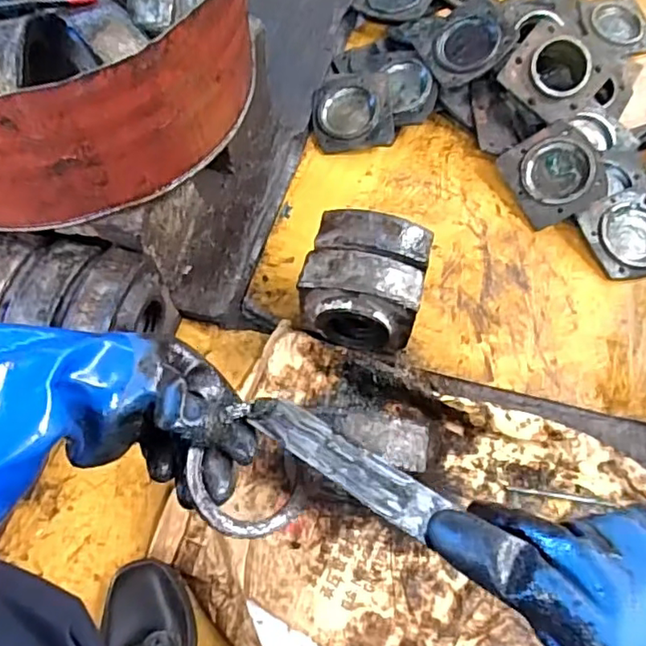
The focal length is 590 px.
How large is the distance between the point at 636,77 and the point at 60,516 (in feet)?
4.041

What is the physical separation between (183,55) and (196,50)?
24 mm

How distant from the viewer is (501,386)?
0.829 meters

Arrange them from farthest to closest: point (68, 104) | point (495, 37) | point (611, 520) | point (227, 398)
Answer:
point (495, 37) → point (68, 104) → point (227, 398) → point (611, 520)

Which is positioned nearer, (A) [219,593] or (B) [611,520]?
(B) [611,520]

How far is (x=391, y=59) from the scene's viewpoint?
3.552ft

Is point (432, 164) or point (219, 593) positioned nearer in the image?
point (219, 593)

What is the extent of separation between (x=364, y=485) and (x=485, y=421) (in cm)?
45.4

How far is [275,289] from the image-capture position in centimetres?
90.7

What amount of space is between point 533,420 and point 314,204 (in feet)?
1.609

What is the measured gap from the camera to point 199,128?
0.737 metres

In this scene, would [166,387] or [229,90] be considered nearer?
[166,387]

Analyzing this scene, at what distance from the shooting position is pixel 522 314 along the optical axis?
885 mm

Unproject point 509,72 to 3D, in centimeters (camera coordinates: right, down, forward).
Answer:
(31.4, -42.1, 99.2)

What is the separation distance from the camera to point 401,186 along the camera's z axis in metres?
1.011

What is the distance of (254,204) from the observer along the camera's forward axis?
0.961 meters

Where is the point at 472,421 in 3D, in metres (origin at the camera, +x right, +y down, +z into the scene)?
(0.197, 0.130, 0.777)

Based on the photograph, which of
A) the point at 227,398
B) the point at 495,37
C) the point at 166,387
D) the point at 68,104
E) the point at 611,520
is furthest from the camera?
the point at 495,37

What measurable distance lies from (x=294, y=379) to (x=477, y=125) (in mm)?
573

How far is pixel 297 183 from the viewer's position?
1.011 m

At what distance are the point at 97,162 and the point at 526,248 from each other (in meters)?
0.646

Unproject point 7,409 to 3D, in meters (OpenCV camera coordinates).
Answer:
(-0.169, 0.046, 0.315)

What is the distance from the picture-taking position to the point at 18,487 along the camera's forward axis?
0.322 metres
